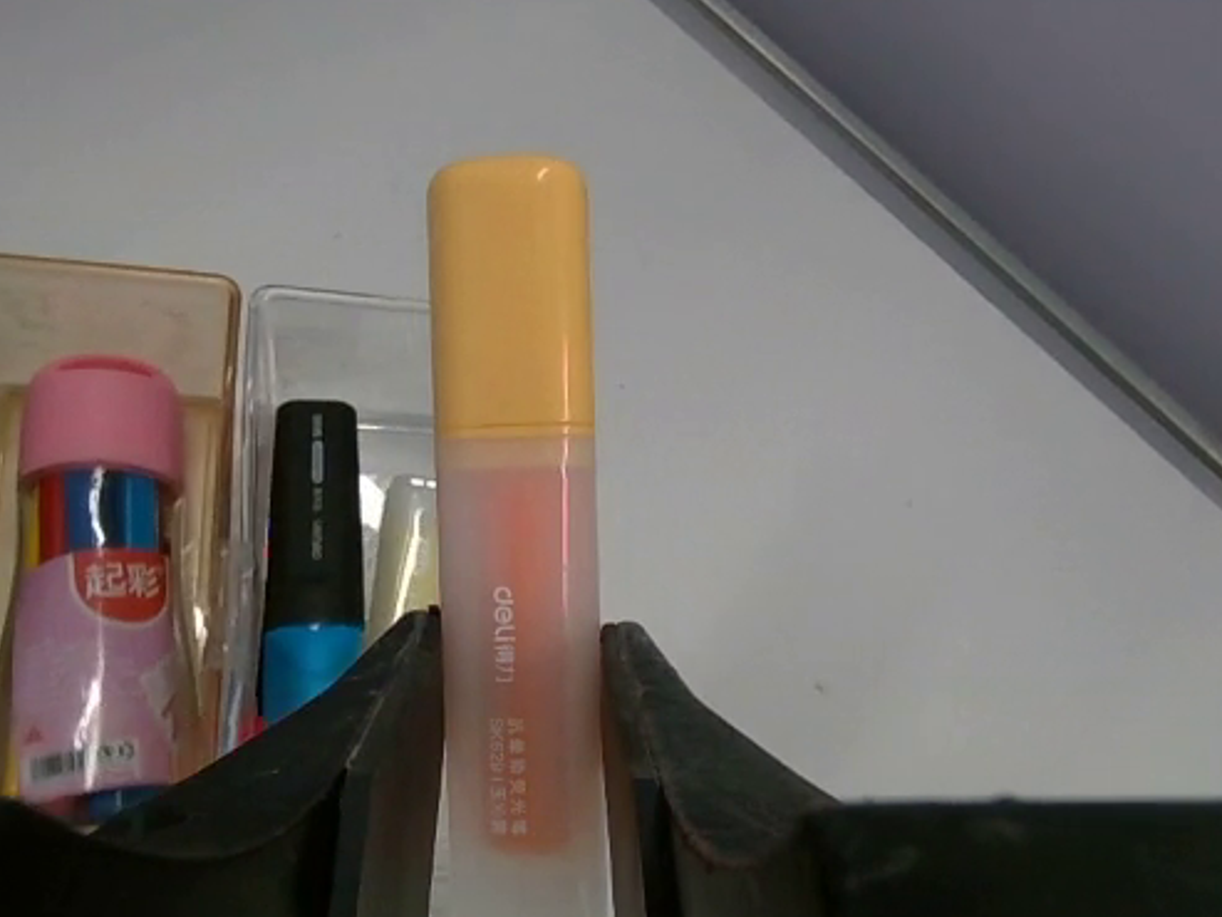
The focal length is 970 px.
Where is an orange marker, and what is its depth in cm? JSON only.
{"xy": [509, 420], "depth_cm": 13.8}
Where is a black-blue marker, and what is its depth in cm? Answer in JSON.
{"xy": [311, 568], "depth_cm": 26.5}
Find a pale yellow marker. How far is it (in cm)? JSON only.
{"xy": [402, 546], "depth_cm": 29.9}
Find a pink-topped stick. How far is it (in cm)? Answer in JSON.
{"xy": [97, 596], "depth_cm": 23.6}
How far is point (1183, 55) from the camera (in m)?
0.360
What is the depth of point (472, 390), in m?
0.138
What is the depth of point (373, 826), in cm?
8.4
